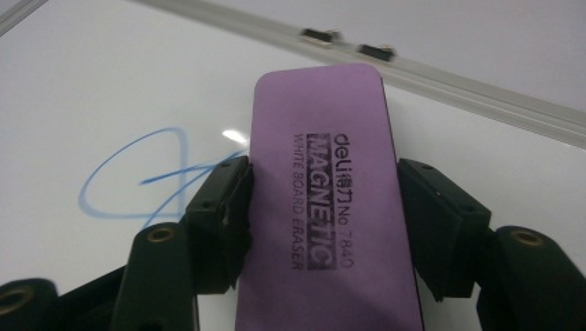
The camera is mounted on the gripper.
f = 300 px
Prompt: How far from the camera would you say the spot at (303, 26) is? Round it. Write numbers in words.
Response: Nineteen centimetres.

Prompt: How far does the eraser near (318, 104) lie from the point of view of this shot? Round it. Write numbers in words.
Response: Ten centimetres.

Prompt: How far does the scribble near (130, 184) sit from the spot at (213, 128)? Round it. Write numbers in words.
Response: Five centimetres.

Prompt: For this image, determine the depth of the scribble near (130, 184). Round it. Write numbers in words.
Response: Fourteen centimetres.

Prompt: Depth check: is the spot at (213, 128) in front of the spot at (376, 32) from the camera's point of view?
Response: Yes.

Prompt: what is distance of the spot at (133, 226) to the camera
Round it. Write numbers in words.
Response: Thirteen centimetres.

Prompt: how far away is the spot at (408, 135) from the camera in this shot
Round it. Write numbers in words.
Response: Thirteen centimetres.

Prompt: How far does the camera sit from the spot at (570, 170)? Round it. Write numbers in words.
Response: Twelve centimetres.

